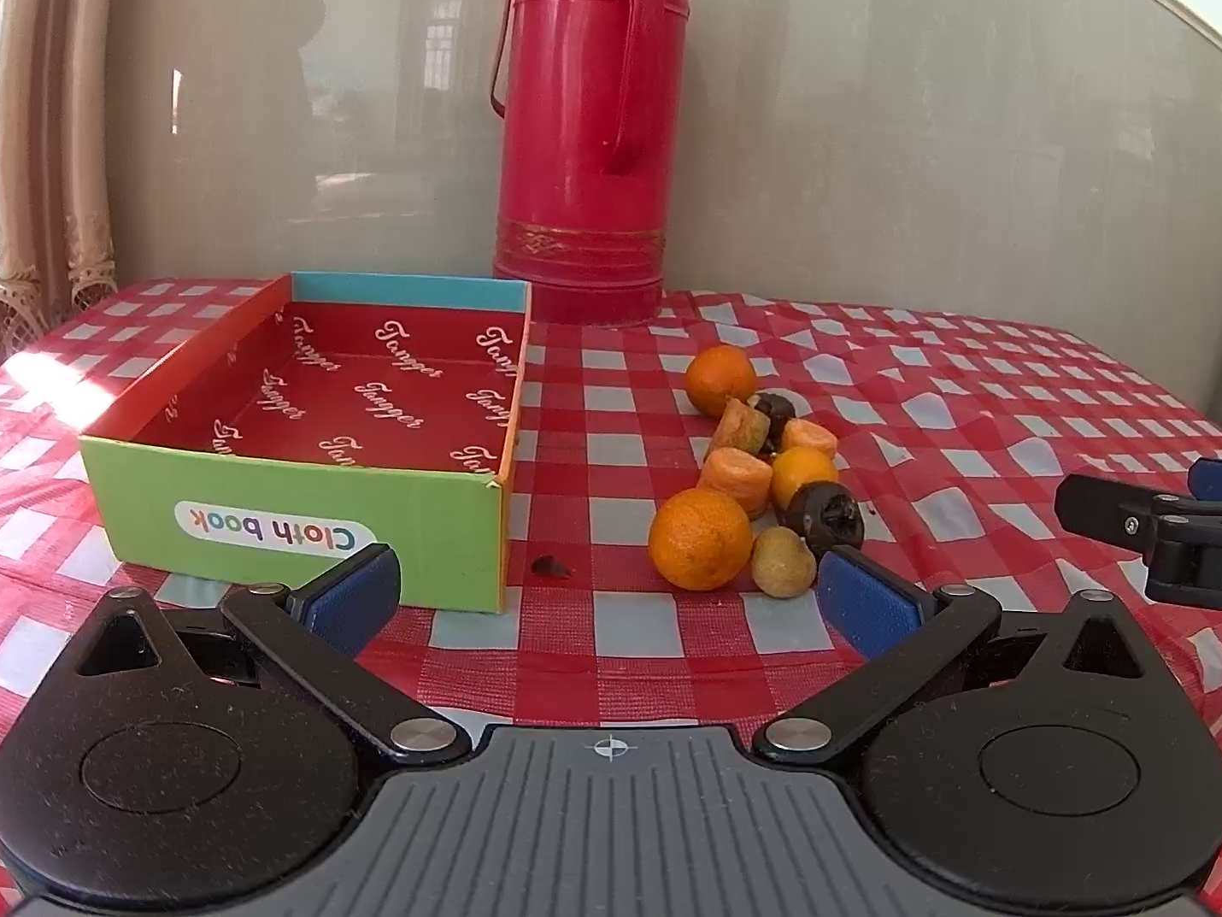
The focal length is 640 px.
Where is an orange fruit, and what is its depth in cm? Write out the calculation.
Position in the image: (699, 529)
Edges: (649, 529), (751, 549)
Span in pixels = √((751 − 649)² + (549 − 529)²) = 104 px
True span ≈ 3.8 cm
Distance = focal length × true span ÷ span in pixels = 640 × 3.8 ÷ 104 = 23.4 cm
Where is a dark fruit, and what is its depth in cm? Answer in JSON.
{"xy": [823, 514], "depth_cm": 24.3}
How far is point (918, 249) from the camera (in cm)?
66.8
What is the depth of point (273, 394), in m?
0.34
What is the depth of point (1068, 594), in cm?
23.2
